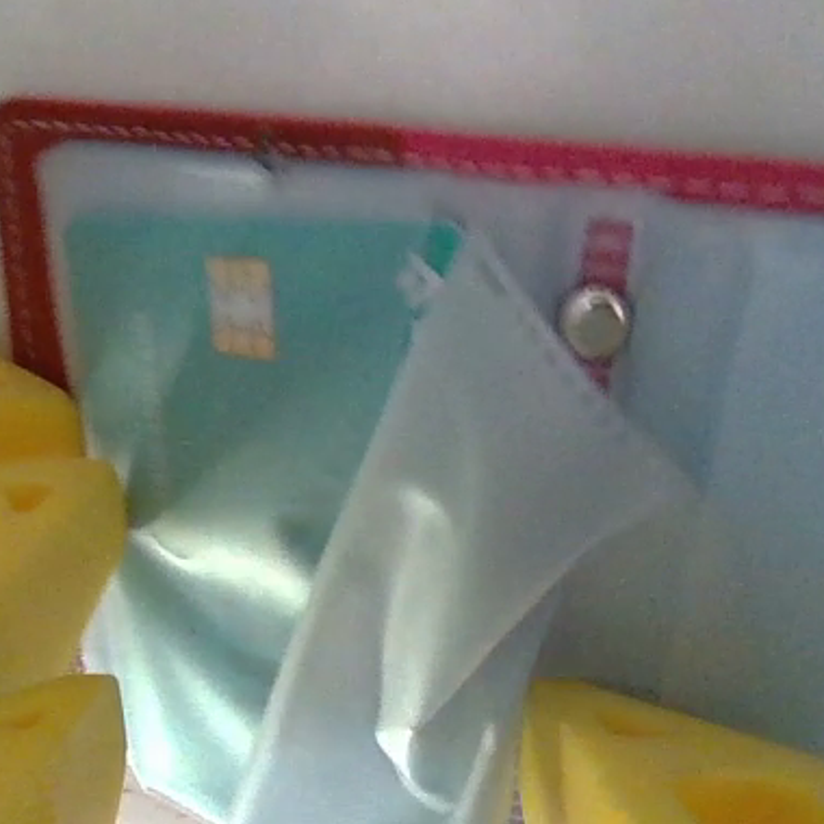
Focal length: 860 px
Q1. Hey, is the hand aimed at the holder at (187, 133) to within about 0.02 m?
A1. nope

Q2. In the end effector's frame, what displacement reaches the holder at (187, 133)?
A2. 0.016 m left, then 0.056 m up, then 0.037 m forward

